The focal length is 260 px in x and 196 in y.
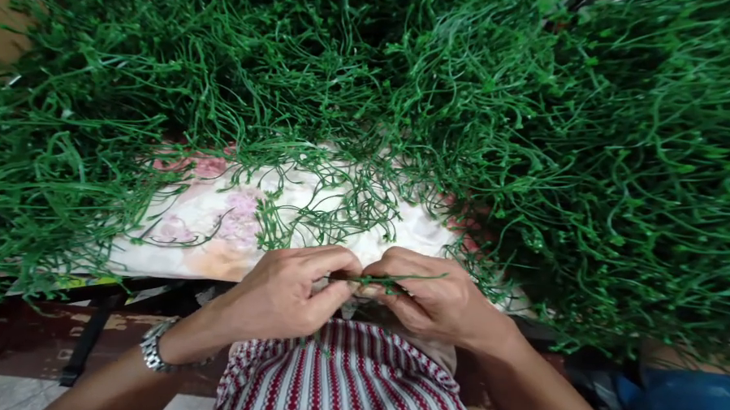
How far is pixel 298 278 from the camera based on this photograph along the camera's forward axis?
15.0 centimetres

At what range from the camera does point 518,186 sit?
0.26m

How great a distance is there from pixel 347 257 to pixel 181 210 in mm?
234

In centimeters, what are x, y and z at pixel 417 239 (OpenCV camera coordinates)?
(5.8, 5.3, 30.3)

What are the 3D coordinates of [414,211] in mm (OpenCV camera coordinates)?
(57, 12, 319)

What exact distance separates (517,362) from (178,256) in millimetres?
328

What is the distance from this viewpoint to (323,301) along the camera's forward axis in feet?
0.52

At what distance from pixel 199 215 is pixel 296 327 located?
0.719 ft

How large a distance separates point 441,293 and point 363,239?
13.5 centimetres

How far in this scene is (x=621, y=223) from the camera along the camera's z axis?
24.6 centimetres

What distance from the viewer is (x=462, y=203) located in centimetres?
32.1

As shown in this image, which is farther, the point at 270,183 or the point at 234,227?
the point at 270,183

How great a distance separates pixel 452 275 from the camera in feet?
0.59

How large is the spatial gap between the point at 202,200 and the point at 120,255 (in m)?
0.12

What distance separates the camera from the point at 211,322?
14.9cm

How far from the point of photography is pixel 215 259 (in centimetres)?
25.4

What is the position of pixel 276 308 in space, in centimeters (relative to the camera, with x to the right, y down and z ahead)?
(-5.3, 8.3, 14.3)

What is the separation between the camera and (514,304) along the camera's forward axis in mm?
277

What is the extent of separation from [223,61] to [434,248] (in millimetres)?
353
